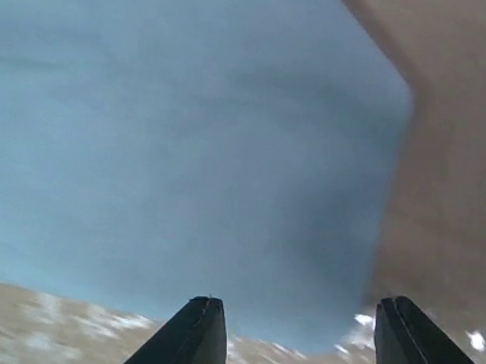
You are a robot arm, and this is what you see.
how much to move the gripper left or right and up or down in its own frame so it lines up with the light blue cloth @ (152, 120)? Left: 3.8cm, then up: 2.6cm
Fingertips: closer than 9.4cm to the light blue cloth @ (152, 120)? Yep
